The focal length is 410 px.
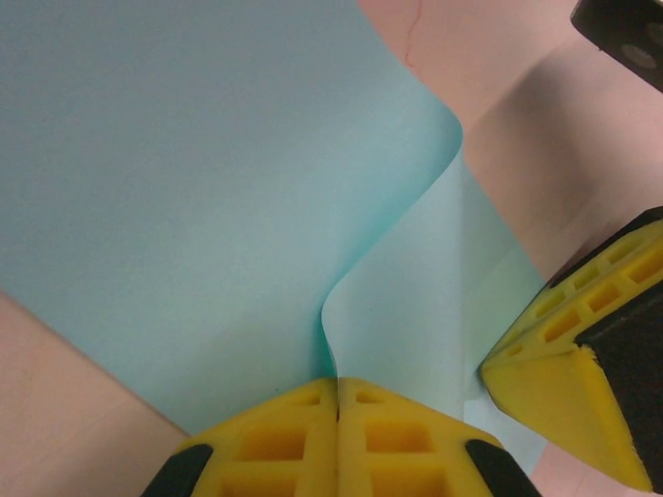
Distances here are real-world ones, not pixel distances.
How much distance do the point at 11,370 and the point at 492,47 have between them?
146mm

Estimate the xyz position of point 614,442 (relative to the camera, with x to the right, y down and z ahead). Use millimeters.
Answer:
(60, 42, 86)

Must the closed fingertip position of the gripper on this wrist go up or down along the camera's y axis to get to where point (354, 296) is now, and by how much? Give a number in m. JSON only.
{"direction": "up", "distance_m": 0.023}

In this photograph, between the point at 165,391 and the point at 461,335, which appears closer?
the point at 165,391

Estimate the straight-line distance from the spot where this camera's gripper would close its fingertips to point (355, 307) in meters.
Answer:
0.022

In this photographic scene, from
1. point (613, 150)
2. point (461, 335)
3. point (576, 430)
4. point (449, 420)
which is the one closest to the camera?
point (449, 420)

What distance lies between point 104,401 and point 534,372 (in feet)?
0.313

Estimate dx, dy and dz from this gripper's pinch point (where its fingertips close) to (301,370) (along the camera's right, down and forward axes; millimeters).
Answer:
(-9, -6, 2)

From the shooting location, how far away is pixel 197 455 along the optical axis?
6.1 centimetres

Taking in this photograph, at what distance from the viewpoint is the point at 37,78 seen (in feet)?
0.238

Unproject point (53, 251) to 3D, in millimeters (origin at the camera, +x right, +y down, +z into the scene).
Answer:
(-51, 1, 73)

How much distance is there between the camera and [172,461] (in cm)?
6.0

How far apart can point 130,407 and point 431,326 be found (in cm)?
7.2

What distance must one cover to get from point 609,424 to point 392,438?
50mm

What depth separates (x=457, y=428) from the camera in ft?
0.223

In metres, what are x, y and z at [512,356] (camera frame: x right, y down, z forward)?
(0.048, 0.029, 0.108)

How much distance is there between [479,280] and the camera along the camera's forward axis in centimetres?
12.3

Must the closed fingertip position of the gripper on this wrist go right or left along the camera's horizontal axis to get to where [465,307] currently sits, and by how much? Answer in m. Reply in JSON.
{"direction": "right", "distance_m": 0.038}

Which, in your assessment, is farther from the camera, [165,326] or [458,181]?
[458,181]

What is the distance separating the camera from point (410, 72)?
11.1 cm

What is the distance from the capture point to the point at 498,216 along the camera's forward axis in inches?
4.98

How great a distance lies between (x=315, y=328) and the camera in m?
0.098

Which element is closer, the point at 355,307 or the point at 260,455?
the point at 260,455

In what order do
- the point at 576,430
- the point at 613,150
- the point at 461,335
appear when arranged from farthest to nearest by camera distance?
1. the point at 613,150
2. the point at 461,335
3. the point at 576,430

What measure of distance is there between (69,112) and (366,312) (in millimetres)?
74

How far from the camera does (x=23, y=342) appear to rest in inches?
2.82

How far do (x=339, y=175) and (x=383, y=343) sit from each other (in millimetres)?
43
